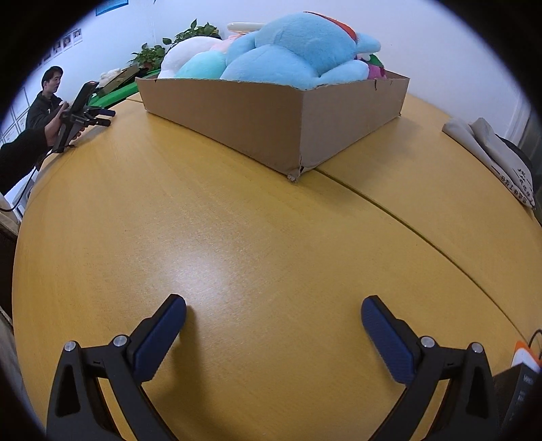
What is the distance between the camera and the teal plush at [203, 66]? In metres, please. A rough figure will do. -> ~0.20 m
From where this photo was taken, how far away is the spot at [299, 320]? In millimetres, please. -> ~110 mm
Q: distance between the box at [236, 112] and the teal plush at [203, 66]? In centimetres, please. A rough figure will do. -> ~14 cm
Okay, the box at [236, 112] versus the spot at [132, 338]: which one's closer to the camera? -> The spot at [132, 338]
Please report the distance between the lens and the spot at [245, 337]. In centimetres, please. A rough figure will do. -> ~10 cm
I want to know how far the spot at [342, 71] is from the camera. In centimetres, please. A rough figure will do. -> ~14 cm
